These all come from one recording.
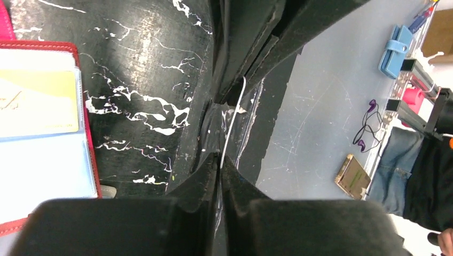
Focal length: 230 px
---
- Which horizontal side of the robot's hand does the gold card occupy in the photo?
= left
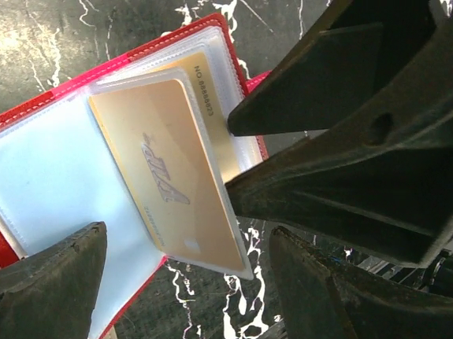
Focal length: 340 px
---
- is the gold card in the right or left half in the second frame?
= left
